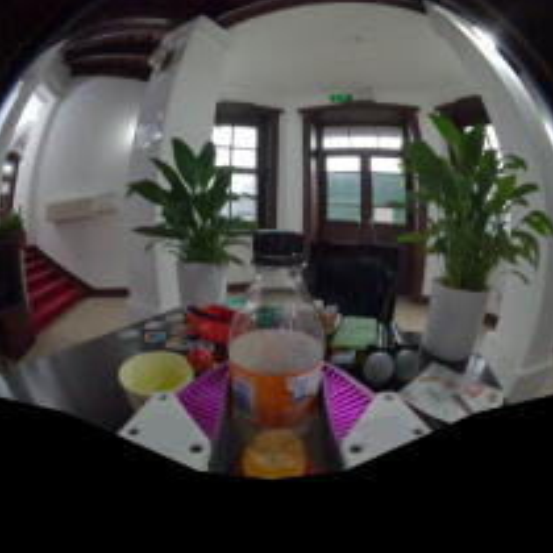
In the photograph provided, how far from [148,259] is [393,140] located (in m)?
3.73

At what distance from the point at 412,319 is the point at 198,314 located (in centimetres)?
257.7

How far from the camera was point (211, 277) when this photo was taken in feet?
2.02

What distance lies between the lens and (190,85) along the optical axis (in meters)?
1.13

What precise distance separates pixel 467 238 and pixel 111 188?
367.4 centimetres

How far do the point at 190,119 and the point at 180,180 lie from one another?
40.30 inches

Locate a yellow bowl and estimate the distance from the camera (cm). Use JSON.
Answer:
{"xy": [154, 372], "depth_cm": 25.3}

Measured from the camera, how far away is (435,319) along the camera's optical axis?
412mm

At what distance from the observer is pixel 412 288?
3.02 metres

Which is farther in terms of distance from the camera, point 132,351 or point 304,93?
point 304,93

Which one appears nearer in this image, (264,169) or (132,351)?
(132,351)

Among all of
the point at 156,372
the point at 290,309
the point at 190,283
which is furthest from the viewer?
the point at 190,283

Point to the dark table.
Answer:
[82, 377]

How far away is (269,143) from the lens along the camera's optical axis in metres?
3.25

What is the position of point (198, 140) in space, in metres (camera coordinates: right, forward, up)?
(-0.543, 1.343, 0.948)

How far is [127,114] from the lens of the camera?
7.419 ft

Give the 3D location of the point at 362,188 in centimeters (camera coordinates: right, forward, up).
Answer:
(133.7, 322.0, 136.2)

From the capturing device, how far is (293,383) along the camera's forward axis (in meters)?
0.10

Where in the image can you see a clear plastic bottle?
[275, 354]

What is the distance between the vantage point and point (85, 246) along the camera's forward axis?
2465 millimetres

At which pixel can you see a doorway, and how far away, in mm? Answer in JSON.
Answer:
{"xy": [362, 175], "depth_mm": 3175}
